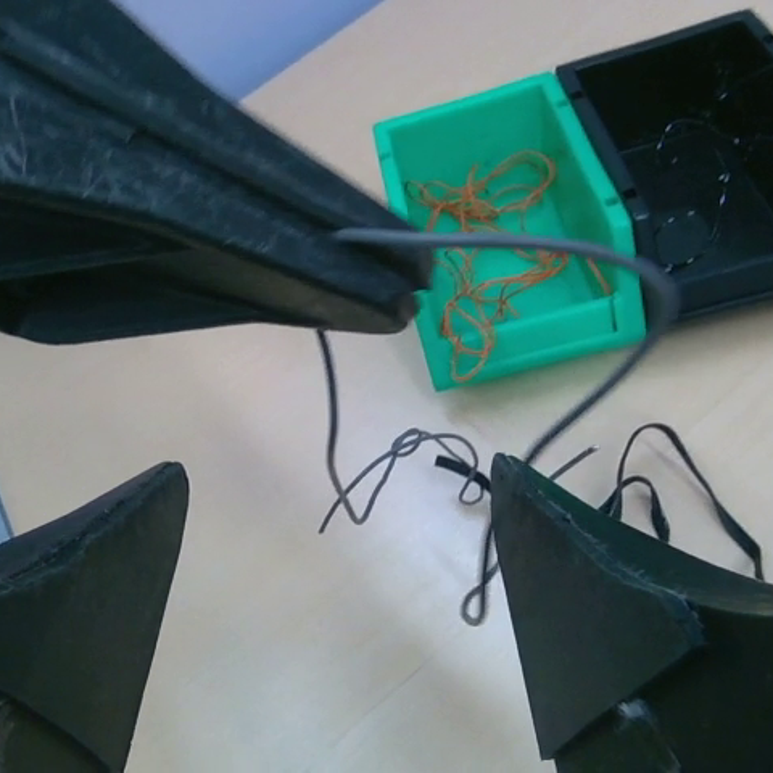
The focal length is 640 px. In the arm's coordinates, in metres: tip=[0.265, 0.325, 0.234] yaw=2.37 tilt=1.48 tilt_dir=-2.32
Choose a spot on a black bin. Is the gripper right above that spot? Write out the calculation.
Black bin: pixel (736, 168)
Spot straight below the gripper: (336, 473)
Error right in the picture ~ 0.210 m
Error up in the picture ~ 0.276 m
Picture right, in the arm's axes = (cos(yaw), sin(yaw)) = (cos(2.37), sin(2.37)) = (-0.717, 0.697)
Picture up, in the arm's axes = (-sin(yaw), cos(yaw)) = (-0.697, -0.717)
Move = error right * picture right + error up * picture up = 0.210 * (-0.717, 0.697) + 0.276 * (-0.697, -0.717) = (-0.343, -0.052) m
Goal = tip + move = (0.265, 0.325) + (-0.343, -0.052) = (-0.078, 0.273) m
Distance to move = sqrt((-0.343)**2 + (-0.052)**2) = 0.347 m
Lined up (within 0.02 m)? 0.347 >= 0.02, so no
